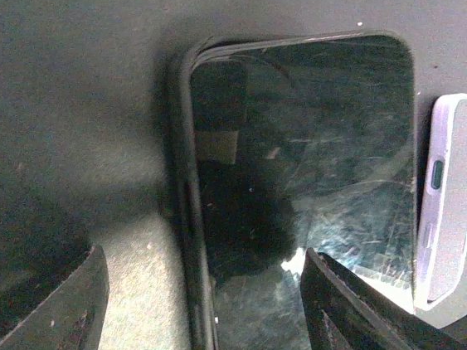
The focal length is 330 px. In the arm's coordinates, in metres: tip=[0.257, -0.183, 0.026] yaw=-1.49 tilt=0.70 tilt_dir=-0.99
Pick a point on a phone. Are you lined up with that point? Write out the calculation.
Phone: at (442, 237)
Spot straight below the gripper: (185, 258)
Error right in the image ≈ 0.208 m
Error up in the image ≈ -0.039 m, ignoring height (the point only appears above the landing spot because of the viewpoint)
Image right, in the arm's axes = (cos(yaw), sin(yaw)) = (cos(-1.49), sin(-1.49)) = (0.081, -0.997)
Image up, in the arm's axes = (-sin(yaw), cos(yaw)) = (0.997, 0.081)
Move = error right × image right + error up × image up = 0.208 × (0.081, -0.997) + (-0.039) × (0.997, 0.081) = (-0.022, -0.211) m
Goal = tip + move = (0.257, -0.183) + (-0.022, -0.211) = (0.235, -0.394) m
Length of the move = √((-0.022)² + (-0.211)²) = 0.212 m
Lined up (within 0.02 m)? 0.212 ≥ 0.02, so no
